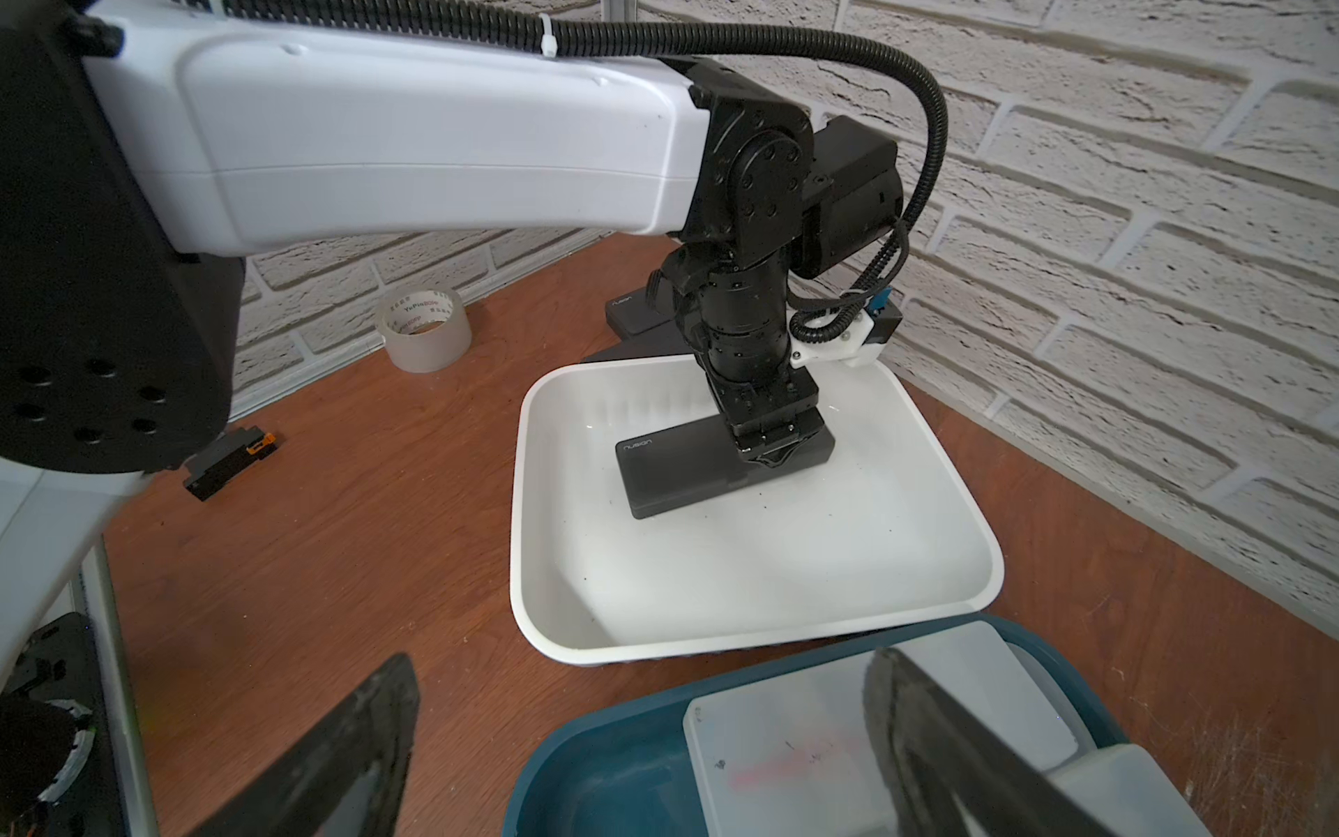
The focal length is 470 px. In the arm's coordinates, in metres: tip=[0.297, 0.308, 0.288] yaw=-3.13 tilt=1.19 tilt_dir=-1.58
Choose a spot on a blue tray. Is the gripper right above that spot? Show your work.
Blue tray: at (602, 768)
Where the gripper would land: (630, 804)
Error right in the picture ≈ -0.020 m
Error up in the picture ≈ 0.016 m
Picture right, in the arm's axes = (cos(yaw), sin(yaw)) = (cos(-3.13), sin(-3.13)) = (-1.000, -0.012)
Picture up, in the arm's axes = (-sin(yaw), cos(yaw)) = (0.012, -1.000)
Move = error right * picture right + error up * picture up = -0.020 * (-1.000, -0.012) + 0.016 * (0.012, -1.000) = (0.020, -0.016) m
Goal = tip + move = (0.297, 0.308) + (0.020, -0.016) = (0.317, 0.292) m
Distance to move = sqrt(0.020^2 + (-0.016)^2) = 0.026 m
Lined up (within 0.02 m)? 0.026 >= 0.02, so no
